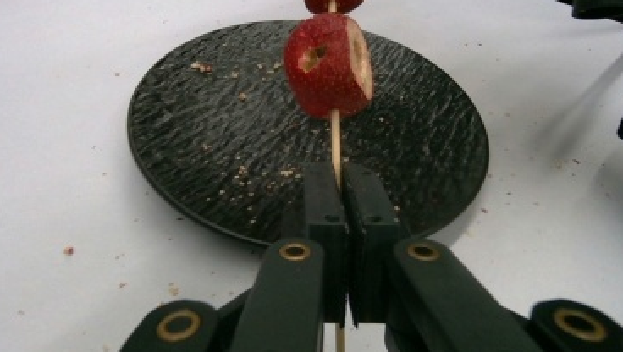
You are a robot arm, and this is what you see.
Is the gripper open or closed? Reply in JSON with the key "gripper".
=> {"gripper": "closed"}
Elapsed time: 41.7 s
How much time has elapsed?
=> 41.7 seconds
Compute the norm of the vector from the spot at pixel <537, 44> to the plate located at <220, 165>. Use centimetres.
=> 33.6 cm.
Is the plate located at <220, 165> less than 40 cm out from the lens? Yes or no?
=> Yes.
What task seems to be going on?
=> Handling red fruit on a skewer
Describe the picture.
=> A dark gripper holds a thin wooden stick with red fruit-like pieces on it above a round black plate, with crumbs scattered on the plate and the white surface around it.
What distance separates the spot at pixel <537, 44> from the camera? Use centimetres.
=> 35.9 cm.
